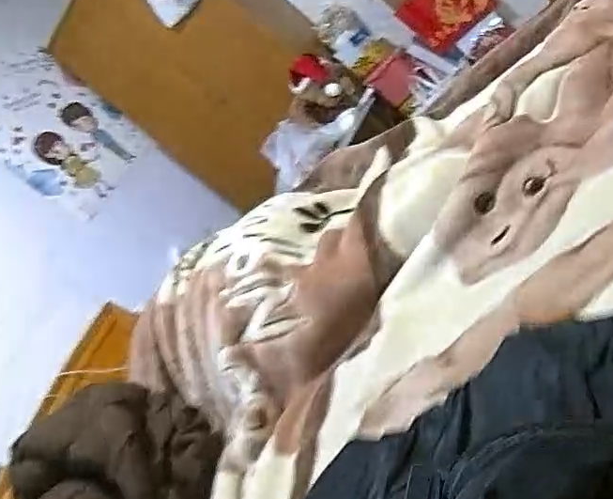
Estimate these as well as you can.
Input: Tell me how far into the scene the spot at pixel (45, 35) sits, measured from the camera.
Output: I'd estimate 2.77 meters.
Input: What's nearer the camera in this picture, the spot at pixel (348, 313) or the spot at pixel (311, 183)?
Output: The spot at pixel (348, 313) is closest.
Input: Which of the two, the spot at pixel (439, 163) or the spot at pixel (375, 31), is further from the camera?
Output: The spot at pixel (375, 31), it's more distant.
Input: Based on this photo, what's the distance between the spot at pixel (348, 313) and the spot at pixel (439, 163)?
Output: That's roughly 0.25 meters.
